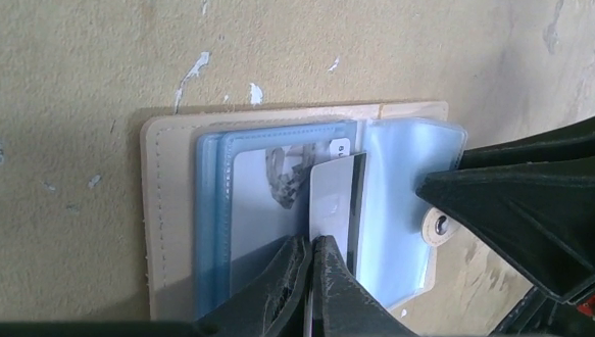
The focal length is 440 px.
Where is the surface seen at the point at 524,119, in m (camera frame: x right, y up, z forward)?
(0.166, 0.035, 0.306)

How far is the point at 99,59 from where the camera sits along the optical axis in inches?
4.23

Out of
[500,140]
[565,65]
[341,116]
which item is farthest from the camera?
[565,65]

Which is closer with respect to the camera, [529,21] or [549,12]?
[529,21]

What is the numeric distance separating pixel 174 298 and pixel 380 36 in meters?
0.122

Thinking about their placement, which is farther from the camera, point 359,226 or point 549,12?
point 549,12

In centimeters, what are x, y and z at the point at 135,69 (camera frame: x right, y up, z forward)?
(-4.0, 2.5, 11.4)

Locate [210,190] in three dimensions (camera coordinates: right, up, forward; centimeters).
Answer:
(-2.5, -0.6, 13.1)

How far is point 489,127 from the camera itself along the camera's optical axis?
0.872 ft

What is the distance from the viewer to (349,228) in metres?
0.177

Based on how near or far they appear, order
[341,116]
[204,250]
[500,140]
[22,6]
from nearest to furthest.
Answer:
[22,6]
[204,250]
[341,116]
[500,140]

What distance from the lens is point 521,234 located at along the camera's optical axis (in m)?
0.185

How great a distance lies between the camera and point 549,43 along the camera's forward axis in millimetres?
307

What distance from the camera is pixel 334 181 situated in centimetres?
16.2

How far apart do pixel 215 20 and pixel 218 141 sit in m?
0.034

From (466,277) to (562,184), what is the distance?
15.6cm

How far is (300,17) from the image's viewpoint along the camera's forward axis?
0.145 metres

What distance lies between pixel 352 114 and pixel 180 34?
76mm

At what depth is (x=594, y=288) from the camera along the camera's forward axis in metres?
0.168

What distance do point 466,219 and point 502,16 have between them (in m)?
0.129

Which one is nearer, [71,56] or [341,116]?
[71,56]

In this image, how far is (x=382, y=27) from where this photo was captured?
17.5cm

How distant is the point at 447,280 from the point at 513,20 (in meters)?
0.167
